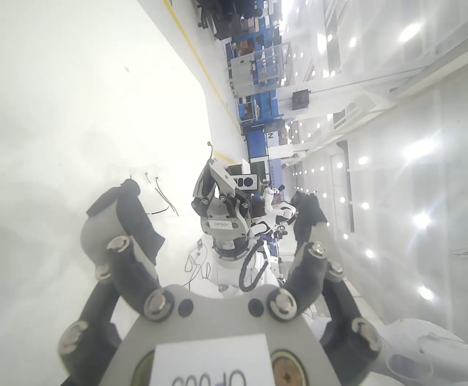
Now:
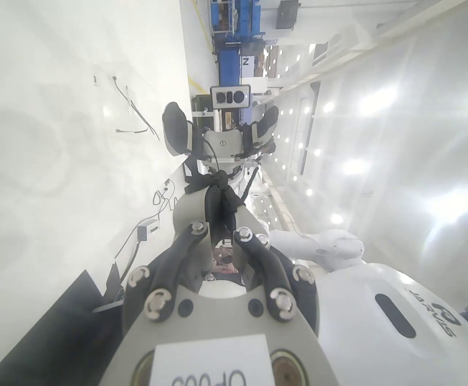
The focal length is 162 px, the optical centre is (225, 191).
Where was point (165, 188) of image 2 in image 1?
[198, 253]
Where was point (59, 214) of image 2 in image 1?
[68, 300]
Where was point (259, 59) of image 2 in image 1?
[282, 132]
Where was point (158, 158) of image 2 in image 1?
[180, 230]
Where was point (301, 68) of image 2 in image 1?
[323, 133]
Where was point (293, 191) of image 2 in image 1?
[347, 252]
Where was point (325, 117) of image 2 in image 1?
[362, 170]
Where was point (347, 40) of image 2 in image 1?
[363, 105]
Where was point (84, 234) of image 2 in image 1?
hidden
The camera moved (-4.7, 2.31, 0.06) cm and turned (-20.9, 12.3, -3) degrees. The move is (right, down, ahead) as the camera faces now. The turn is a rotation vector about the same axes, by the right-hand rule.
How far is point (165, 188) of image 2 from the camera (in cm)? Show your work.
Same point in image 1: (198, 253)
Lens distortion: small
Corrected for the turn = (198, 253) rotated by (20.9, -12.3, 3) degrees = (161, 190)
Disparity in x = 161 - 165 = -4 px, too small to triangulate
Depth by eye: about 190.4 cm
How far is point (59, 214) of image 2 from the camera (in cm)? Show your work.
Same point in image 1: (68, 300)
Lens distortion: small
Corrected for the turn = (68, 300) rotated by (20.9, -12.3, 3) degrees = (16, 235)
Disparity in x = 16 - 59 = -43 px
Pixels from centre = 16 - 225 = -209 px
Depth = (focal length * move right - pixels from centre * move ahead) / disparity = (162 * (-4.7) - (-209) * 0.06) / (-43) = (-761.4 - (-12.54)) / (-43) = -748.86 / (-43) = 17.4 cm
